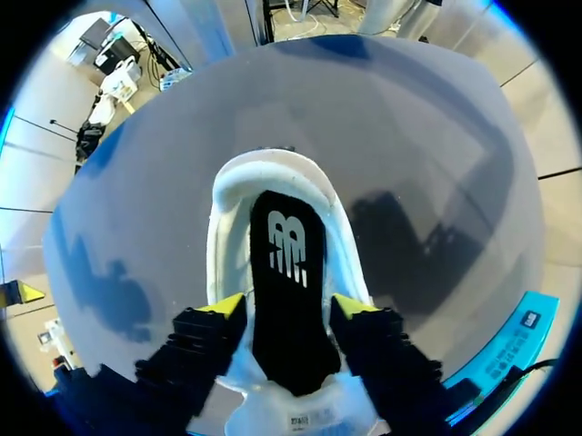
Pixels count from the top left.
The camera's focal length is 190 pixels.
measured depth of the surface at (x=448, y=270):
178 mm
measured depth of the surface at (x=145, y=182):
197 mm
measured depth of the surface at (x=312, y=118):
190 mm
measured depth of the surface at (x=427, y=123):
184 mm
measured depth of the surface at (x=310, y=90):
191 mm
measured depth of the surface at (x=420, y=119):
185 mm
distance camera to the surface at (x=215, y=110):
195 mm
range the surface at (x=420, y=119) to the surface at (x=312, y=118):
151 mm
